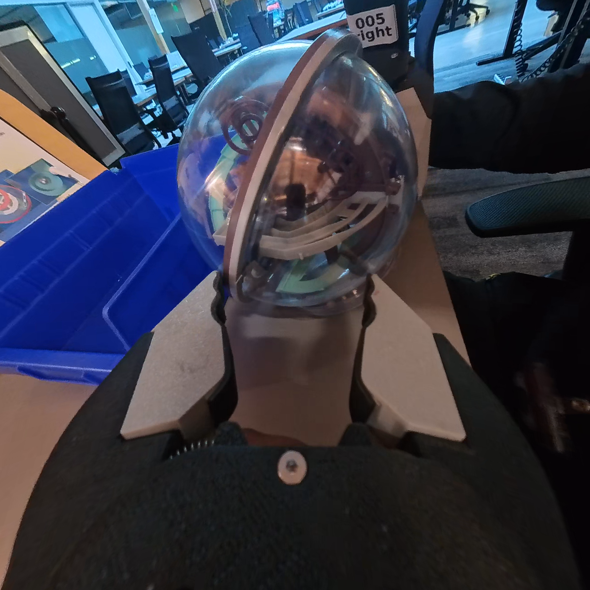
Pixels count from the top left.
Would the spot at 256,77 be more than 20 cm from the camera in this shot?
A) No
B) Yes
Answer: A
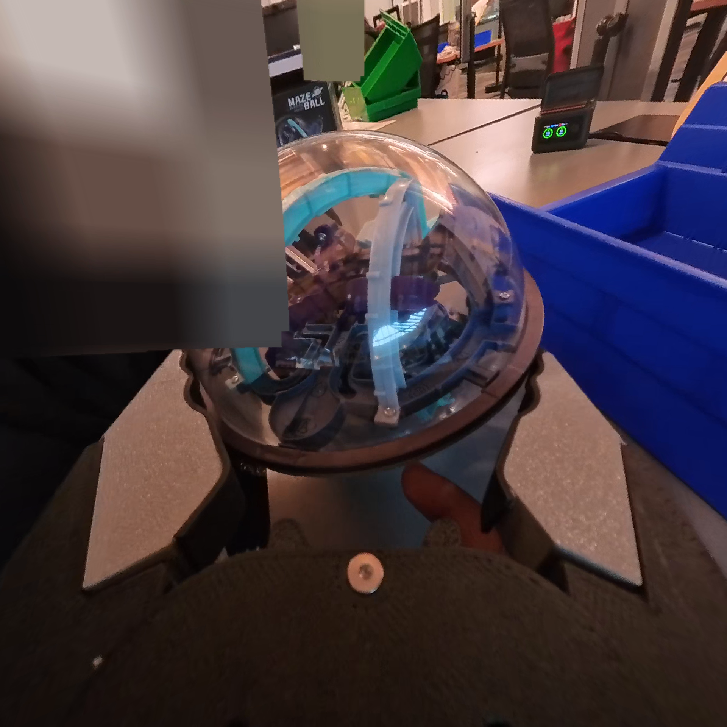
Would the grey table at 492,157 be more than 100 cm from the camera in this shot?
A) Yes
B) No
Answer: B
